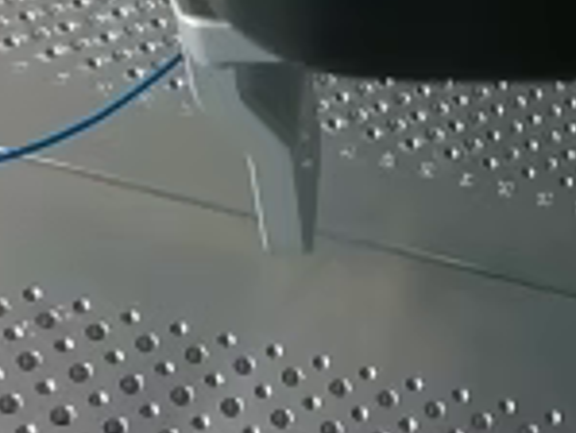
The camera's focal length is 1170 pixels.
Please report the distance between the lens and point (458, 284). Reply in plain English. -> Somewhere near 52.4 centimeters.
How far away does point (21, 141) sit from the point where this was shot? Reply in plain English. -> About 54.5 centimeters from the camera.
Can you tell me whether point (423, 376) or point (28, 59) is closer to the camera? Reply in plain English. -> Point (423, 376) is closest.
Can you measure point (21, 141) to point (458, 284)? Reply in plain English. -> Looks like 20.6 centimeters.
i need the depth for point (79, 264)
Reply in plain English. -> Roughly 50.4 centimeters from the viewpoint.
Tell me the distance from the camera to point (156, 233). Reply in plain English. -> That's 52.0 centimeters.
Determine the distance from point (156, 233) to point (79, 264). Reply in plain English. -> 3.6 centimeters
